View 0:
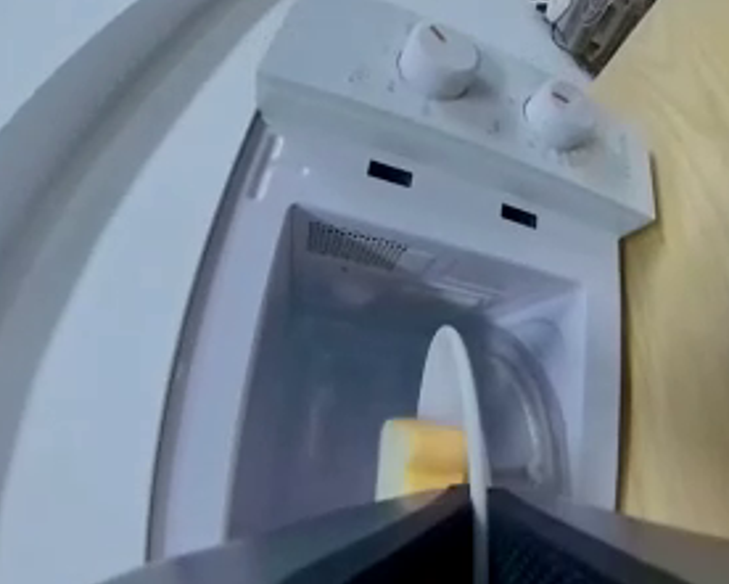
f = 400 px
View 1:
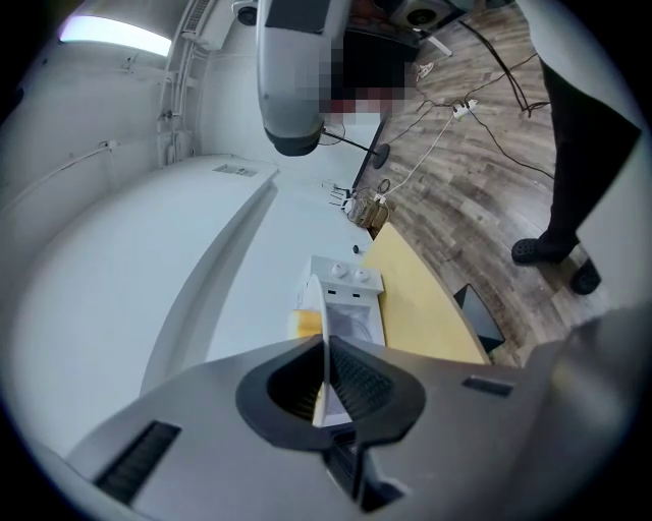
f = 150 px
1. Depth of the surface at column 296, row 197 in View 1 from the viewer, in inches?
80.4
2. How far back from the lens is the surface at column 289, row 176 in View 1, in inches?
95.5
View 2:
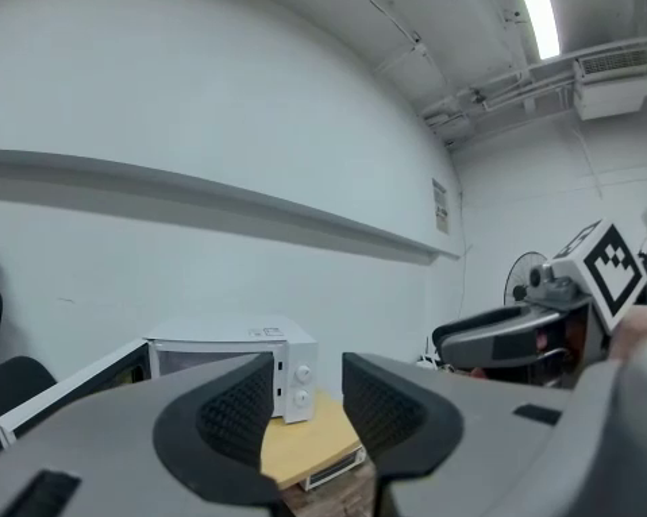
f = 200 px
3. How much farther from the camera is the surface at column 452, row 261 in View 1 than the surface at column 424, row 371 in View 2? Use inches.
33.0
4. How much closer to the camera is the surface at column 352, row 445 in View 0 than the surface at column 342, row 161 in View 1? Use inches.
78.9
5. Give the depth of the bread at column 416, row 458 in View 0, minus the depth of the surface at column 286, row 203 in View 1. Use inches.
-67.0
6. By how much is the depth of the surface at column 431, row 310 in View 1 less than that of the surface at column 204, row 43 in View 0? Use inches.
24.6
